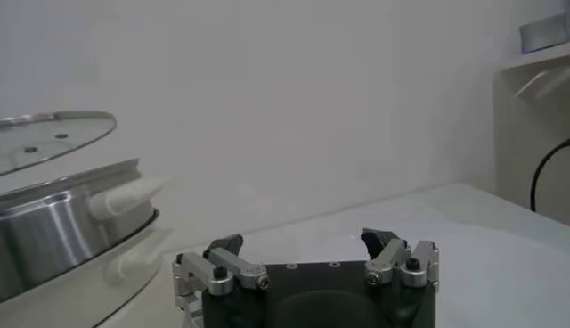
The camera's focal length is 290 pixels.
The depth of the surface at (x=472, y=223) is 0.433m.
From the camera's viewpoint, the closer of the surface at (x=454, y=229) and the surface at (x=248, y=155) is the surface at (x=454, y=229).
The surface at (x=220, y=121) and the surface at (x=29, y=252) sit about 0.409m from each other.
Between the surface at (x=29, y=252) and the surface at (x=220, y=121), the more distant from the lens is the surface at (x=220, y=121).
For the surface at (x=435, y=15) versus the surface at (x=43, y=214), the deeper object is the surface at (x=435, y=15).
